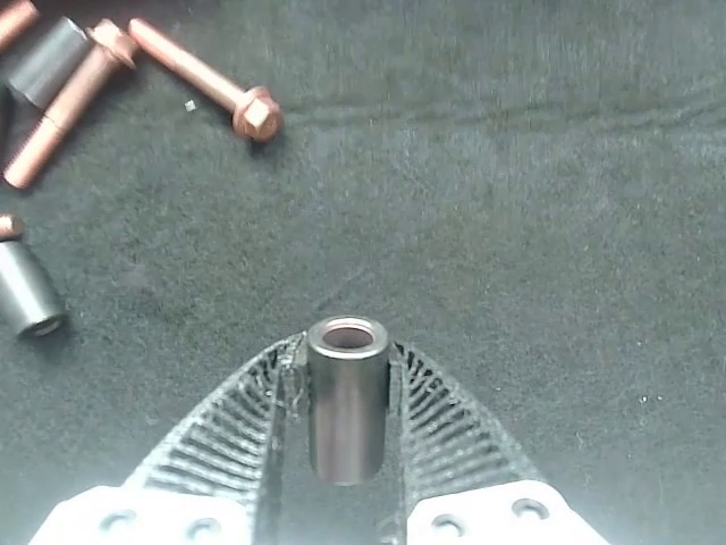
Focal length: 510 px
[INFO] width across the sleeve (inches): 0.7
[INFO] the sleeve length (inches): 1.6
